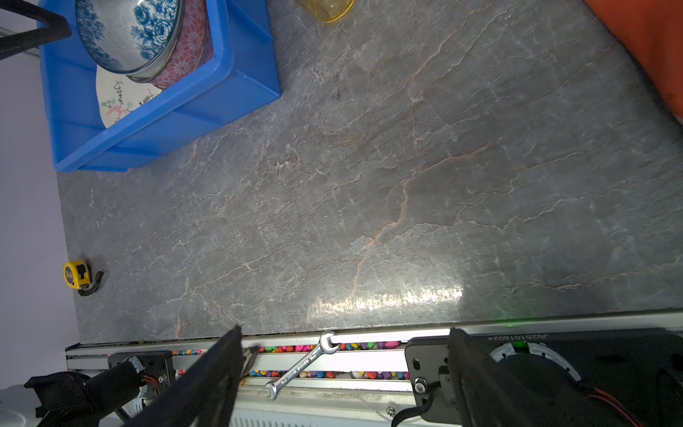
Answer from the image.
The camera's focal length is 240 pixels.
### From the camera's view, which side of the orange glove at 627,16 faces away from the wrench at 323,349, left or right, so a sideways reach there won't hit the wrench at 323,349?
right

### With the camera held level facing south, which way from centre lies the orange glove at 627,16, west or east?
west

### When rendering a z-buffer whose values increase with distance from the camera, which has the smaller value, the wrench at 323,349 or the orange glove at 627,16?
the orange glove

